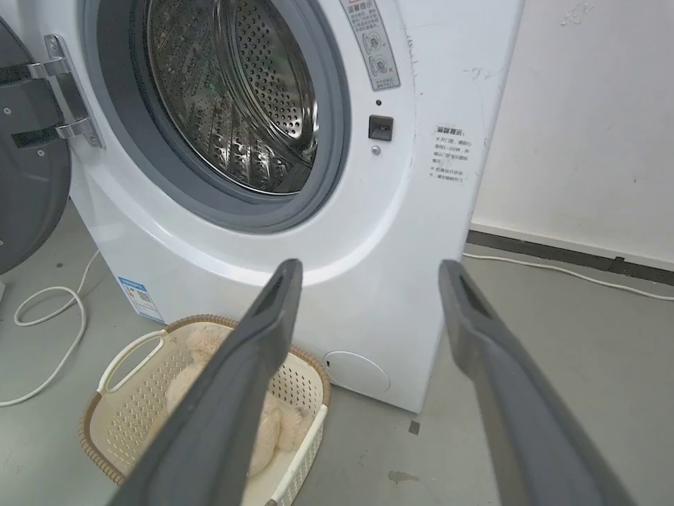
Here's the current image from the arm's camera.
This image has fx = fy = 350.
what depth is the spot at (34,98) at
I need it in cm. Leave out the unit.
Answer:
41.5
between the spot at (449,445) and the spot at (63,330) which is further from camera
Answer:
spot at (63,330)
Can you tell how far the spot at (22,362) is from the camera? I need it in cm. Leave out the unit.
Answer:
70.8
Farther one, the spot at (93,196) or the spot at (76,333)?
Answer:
spot at (76,333)
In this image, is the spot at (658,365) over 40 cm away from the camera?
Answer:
yes
